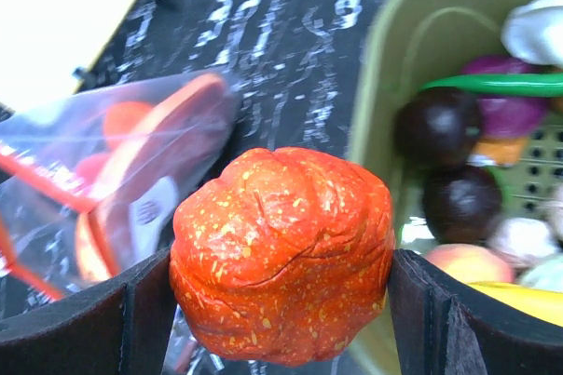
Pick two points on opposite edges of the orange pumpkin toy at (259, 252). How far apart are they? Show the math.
True span ≈ 6.8 cm
Edges: (174, 242), (388, 268)
Apparent span = √((388 - 174)² + (268 - 242)²) = 216 px
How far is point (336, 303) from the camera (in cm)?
12.9
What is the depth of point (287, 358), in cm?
13.5
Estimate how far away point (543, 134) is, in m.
0.34
